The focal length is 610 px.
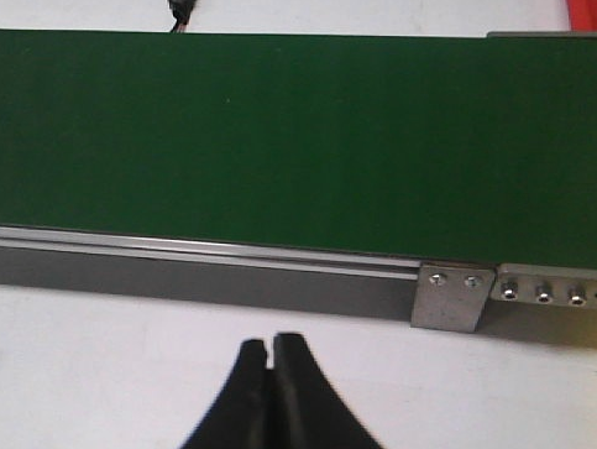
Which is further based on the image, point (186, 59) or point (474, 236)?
point (186, 59)

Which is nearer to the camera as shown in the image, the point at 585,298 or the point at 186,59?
the point at 585,298

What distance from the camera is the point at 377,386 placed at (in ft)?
1.06

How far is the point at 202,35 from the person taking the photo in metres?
0.38

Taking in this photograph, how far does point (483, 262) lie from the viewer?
0.28 metres

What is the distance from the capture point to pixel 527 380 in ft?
1.05

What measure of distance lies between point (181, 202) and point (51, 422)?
5.49 inches

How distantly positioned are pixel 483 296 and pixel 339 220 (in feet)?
0.25

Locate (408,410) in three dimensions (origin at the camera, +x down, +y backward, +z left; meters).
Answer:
(0.095, -0.317, -0.056)

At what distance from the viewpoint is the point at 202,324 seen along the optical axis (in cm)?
34.9

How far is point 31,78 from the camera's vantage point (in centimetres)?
36.8

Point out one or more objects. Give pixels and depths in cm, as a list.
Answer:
- belt (246, 134): 33.0 cm
- small black connector (178, 0): 48.0 cm

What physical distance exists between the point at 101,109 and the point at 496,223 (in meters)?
0.22

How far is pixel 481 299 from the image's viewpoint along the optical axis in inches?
11.80

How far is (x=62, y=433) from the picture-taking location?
32.1 centimetres

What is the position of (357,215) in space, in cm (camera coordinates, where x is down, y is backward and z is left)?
(-0.4, -29.8, -2.9)

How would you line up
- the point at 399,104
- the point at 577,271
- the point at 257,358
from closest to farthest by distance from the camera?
the point at 257,358 < the point at 577,271 < the point at 399,104

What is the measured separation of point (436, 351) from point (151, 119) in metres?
0.20
